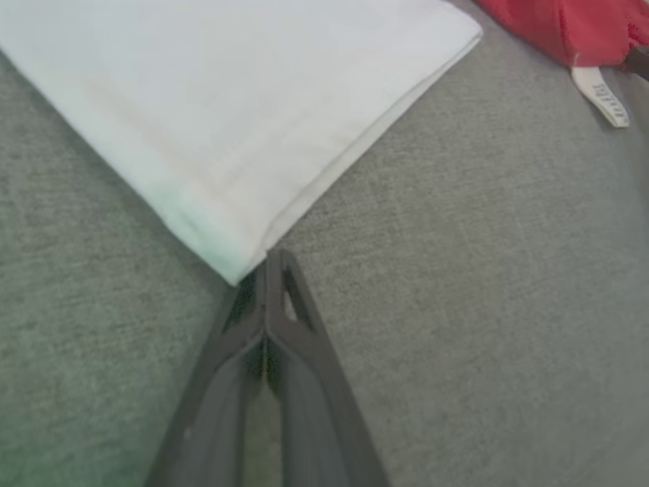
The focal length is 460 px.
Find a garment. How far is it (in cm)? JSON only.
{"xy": [227, 32], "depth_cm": 11.6}
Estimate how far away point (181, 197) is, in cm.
9.4
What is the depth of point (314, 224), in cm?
11.1
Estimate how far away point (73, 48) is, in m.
0.097
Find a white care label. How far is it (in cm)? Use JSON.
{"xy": [586, 74], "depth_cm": 19.4}
